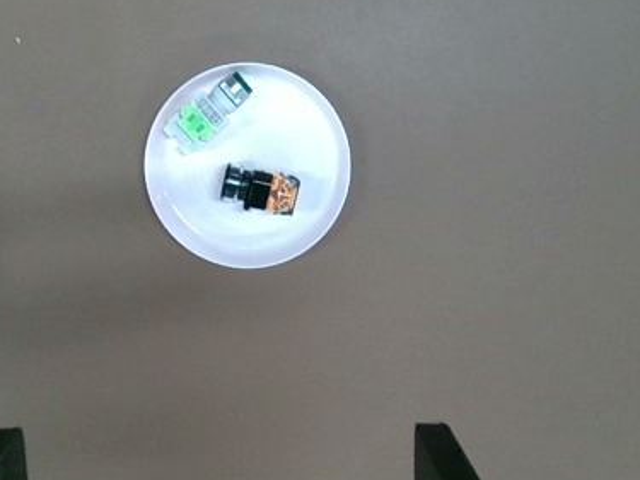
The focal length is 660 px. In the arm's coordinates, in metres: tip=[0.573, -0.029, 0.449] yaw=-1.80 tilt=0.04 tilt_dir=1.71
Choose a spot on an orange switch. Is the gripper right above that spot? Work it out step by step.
Orange switch: at (261, 190)
Spot straight below the gripper: (264, 202)
Gap right in the image ≈ -0.002 m
Gap up in the image ≈ 0.011 m
Image right, in the arm's axes = (cos(yaw), sin(yaw)) = (cos(-1.80), sin(-1.80)) = (-0.227, -0.974)
Image up, in the arm's axes = (-sin(yaw), cos(yaw)) = (0.974, -0.227)
Move = gap right · image right + gap up · image up = -0.002 · (-0.227, -0.974) + 0.011 · (0.974, -0.227) = (0.011, -0.001) m
Goal = tip + move = (0.573, -0.029) + (0.011, -0.001) = (0.584, -0.030) m
Length of the move = √(0.011² + (-0.001)²) = 0.011 m
Lined up (within 0.02 m)? 0.011 < 0.02, so yes
